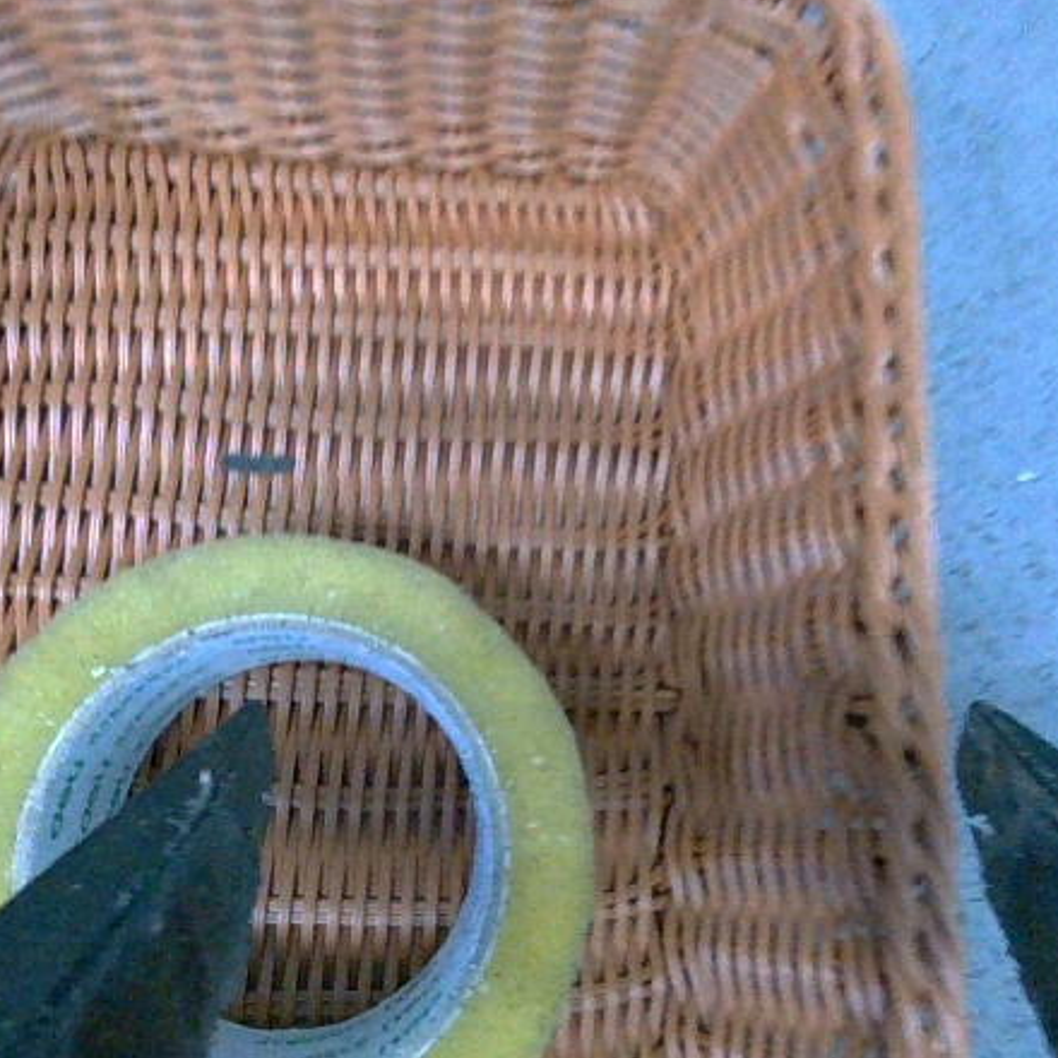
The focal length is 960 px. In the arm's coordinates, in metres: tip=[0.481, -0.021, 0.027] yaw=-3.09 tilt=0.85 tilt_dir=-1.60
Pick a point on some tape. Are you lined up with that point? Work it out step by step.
Tape: at (49, 751)
Where the gripper would land if lowered vertically: (524, 763)
Offset right in the image ≈ -0.078 m
Offset up in the image ≈ 0.000 m
Image right, in the arm's axes = (cos(yaw), sin(yaw)) = (cos(-3.09), sin(-3.09)) = (-0.999, -0.052)
Image up, in the arm's axes = (-sin(yaw), cos(yaw)) = (0.052, -0.999)
Move = offset right * image right + offset up * image up = -0.078 * (-0.999, -0.052) + 0.000 * (0.052, -0.999) = (0.078, 0.004) m
Goal = tip + move = (0.481, -0.021) + (0.078, 0.004) = (0.559, -0.017) m
Distance to move = sqrt(0.078^2 + 0.004^2) = 0.078 m
Lined up (within 0.02 m)? 0.078 >= 0.02, so no
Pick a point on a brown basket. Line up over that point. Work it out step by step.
Brown basket: at (513, 224)
Where the gripper would land if lowered vertically: (524, 763)
Offset right in the image ≈ 0.001 m
Offset up in the image ≈ 0.138 m
Image right, in the arm's axes = (cos(yaw), sin(yaw)) = (cos(-3.09), sin(-3.09)) = (-0.999, -0.052)
Image up, in the arm's axes = (-sin(yaw), cos(yaw)) = (0.052, -0.999)
Move = offset right * image right + offset up * image up = 0.001 * (-0.999, -0.052) + 0.138 * (0.052, -0.999) = (0.006, -0.138) m
Goal = tip + move = (0.481, -0.021) + (0.006, -0.138) = (0.487, -0.159) m
Distance to move = sqrt(0.006^2 + (-0.138)^2) = 0.138 m
Lined up before moving (within 0.02 m)? 0.138 >= 0.02, so no
